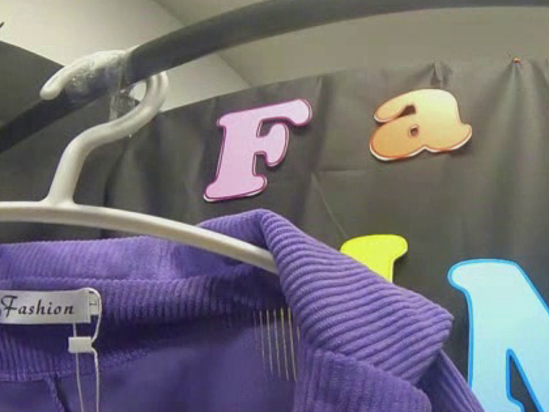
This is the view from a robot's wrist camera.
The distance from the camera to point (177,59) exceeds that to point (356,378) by 53mm.
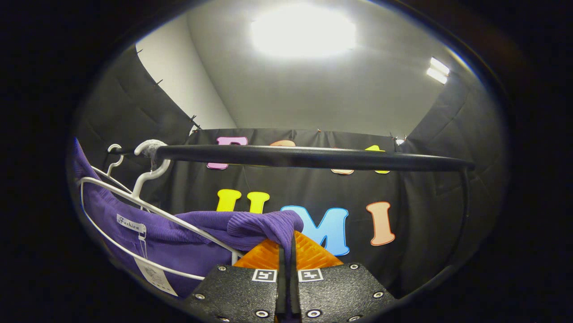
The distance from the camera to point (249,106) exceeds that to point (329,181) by 1474mm.
